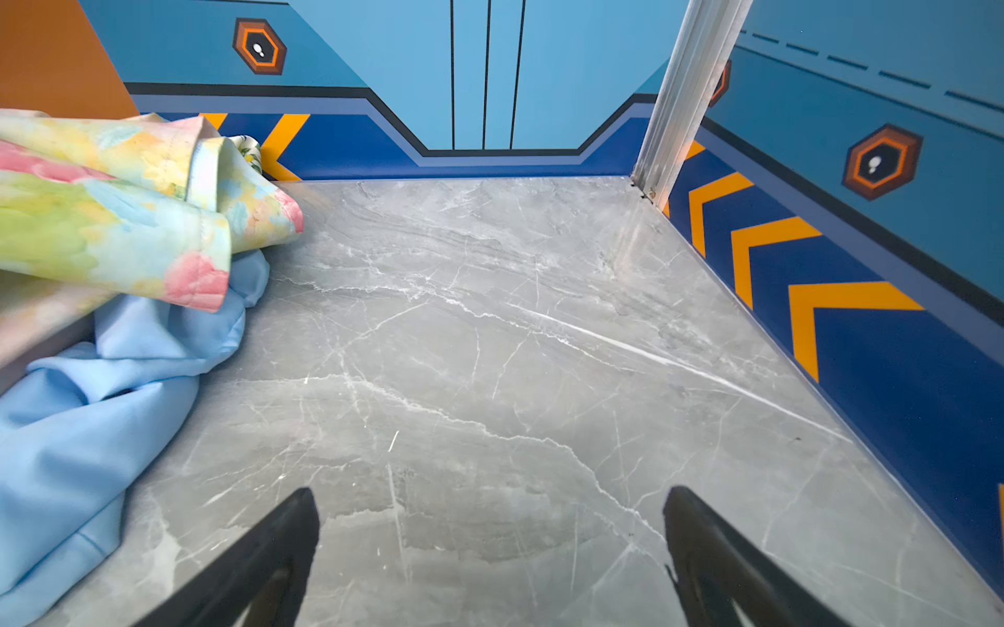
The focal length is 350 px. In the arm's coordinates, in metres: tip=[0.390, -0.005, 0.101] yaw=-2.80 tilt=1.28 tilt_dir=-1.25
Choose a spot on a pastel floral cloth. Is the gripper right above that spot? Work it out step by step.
Pastel floral cloth: pixel (134, 201)
Spot straight below the gripper: (475, 582)
Error right in the image ≈ -0.155 m
Error up in the image ≈ 0.109 m
Image right, in the arm's axes = (cos(yaw), sin(yaw)) = (cos(-2.80), sin(-2.80)) = (-0.942, -0.335)
Image up, in the arm's axes = (-sin(yaw), cos(yaw)) = (0.335, -0.942)
Move = error right × image right + error up × image up = -0.155 × (-0.942, -0.335) + 0.109 × (0.335, -0.942) = (0.183, -0.051) m
New position = tip + move = (0.390, -0.005) + (0.183, -0.051) = (0.573, -0.056) m
Distance to move = √(0.183² + (-0.051)²) = 0.190 m
Lined up (within 0.02 m)? 0.190 ≥ 0.02, so no
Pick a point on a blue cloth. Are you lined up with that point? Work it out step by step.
Blue cloth: pixel (95, 410)
Spot straight below the gripper: (475, 582)
Error right in the image ≈ -0.172 m
Error up in the image ≈ 0.051 m
Image right, in the arm's axes = (cos(yaw), sin(yaw)) = (cos(-2.80), sin(-2.80)) = (-0.942, -0.335)
Image up, in the arm's axes = (-sin(yaw), cos(yaw)) = (0.335, -0.942)
Move = error right × image right + error up × image up = -0.172 × (-0.942, -0.335) + 0.051 × (0.335, -0.942) = (0.179, 0.010) m
New position = tip + move = (0.390, -0.005) + (0.179, 0.010) = (0.569, 0.005) m
Distance to move = √(0.179² + 0.010²) = 0.179 m
Lined up (within 0.02 m)? 0.179 ≥ 0.02, so no
